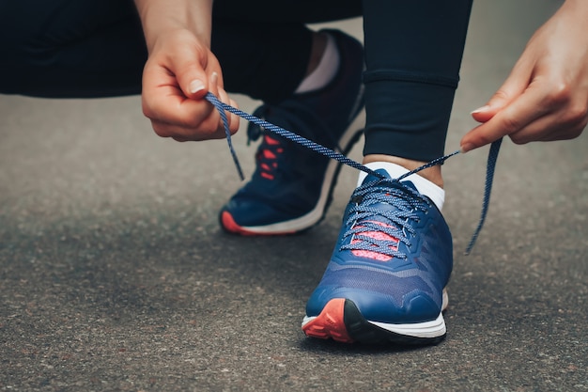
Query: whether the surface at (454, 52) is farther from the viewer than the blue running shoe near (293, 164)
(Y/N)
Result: N
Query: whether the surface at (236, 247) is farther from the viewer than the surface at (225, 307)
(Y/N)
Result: Y
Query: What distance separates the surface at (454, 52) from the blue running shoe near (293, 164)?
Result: approx. 26.7 cm
